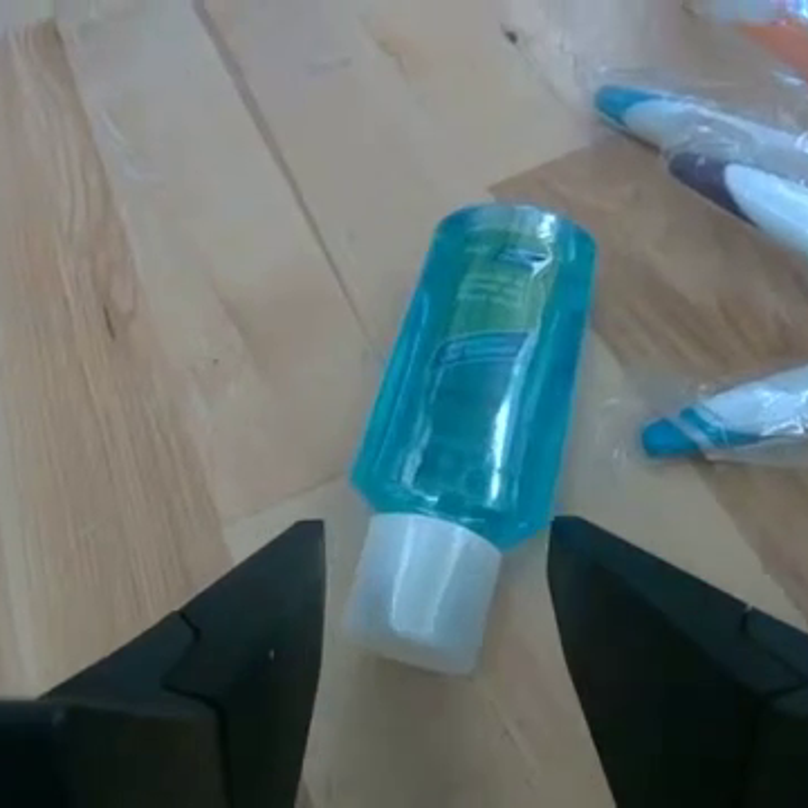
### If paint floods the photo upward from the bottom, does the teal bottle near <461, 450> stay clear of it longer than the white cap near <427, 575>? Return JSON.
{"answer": "yes"}

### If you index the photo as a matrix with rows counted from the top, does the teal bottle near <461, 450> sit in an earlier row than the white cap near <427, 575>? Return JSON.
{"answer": "yes"}

